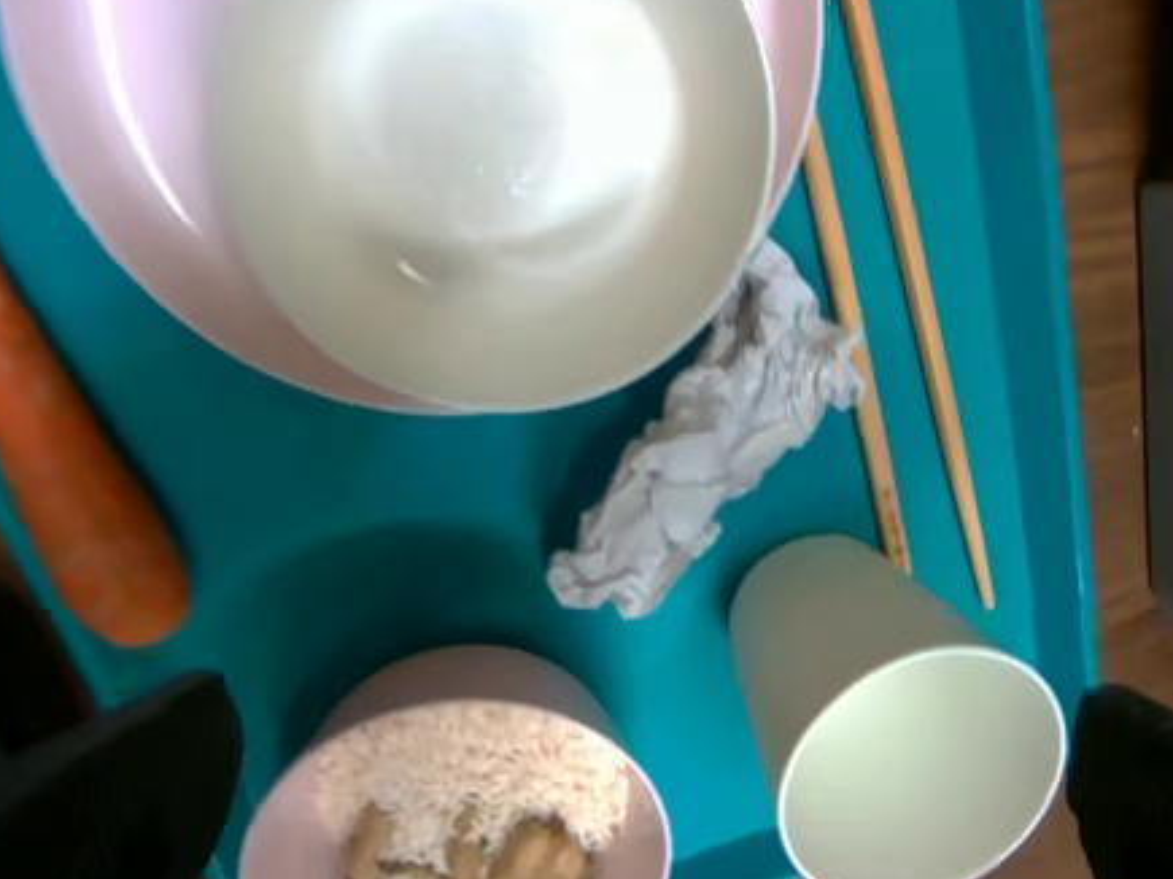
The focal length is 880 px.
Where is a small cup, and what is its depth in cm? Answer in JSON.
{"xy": [912, 726], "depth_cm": 25.5}
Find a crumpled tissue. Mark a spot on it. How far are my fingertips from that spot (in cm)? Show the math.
Where the fingertips would meet: at (649, 717), depth ≈ 9.5 cm
Crumpled tissue: at (697, 446), depth ≈ 22.3 cm
Ahead = object depth - fingertip depth = 22.3 - 9.5 = 12.8 cm
Right of the fingertips ≈ 1.1 cm
Down from the fingertips ≈ -2.4 cm
Distance = √(ahead² + right² + down²) = √(12.8² + 1.1² + (-2.4)²) = 13.1 cm
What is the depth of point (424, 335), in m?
0.22
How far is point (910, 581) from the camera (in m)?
0.25
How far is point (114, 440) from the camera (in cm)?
23.8
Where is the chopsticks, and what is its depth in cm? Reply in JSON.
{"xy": [910, 270], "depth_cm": 25.8}
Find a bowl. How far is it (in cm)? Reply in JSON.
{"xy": [478, 163], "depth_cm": 22.7}
